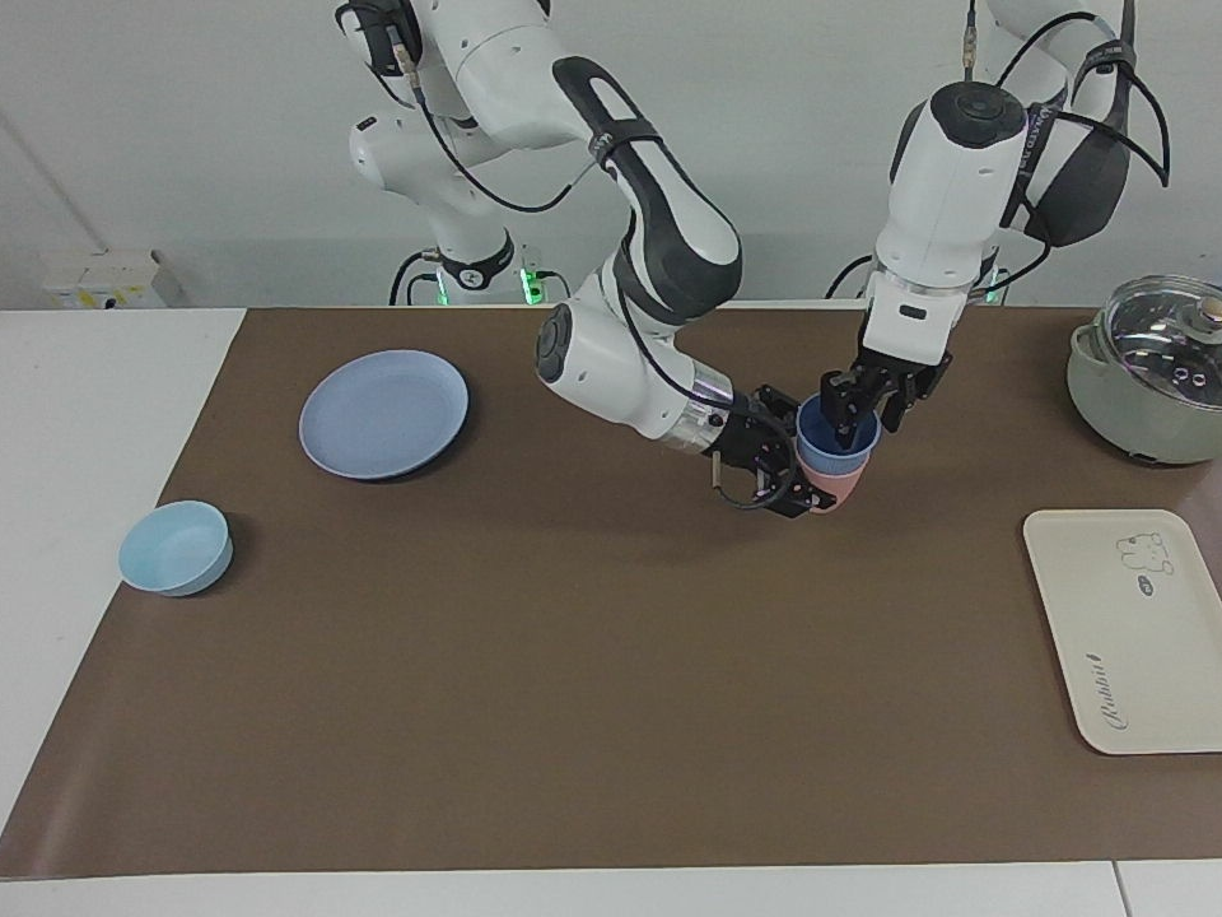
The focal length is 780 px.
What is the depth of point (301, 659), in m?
0.900
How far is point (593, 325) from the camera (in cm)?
67.0
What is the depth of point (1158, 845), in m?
0.799
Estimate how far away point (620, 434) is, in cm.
110.2
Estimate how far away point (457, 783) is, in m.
0.823
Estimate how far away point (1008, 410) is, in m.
1.130
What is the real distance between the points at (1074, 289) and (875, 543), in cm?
145.7
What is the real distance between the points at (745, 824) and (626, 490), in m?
0.437
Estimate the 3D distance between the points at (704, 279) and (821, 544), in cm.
44.5
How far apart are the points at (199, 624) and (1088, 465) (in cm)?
114.6
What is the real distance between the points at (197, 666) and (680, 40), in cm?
133.3
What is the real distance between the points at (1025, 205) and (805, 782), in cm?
60.5
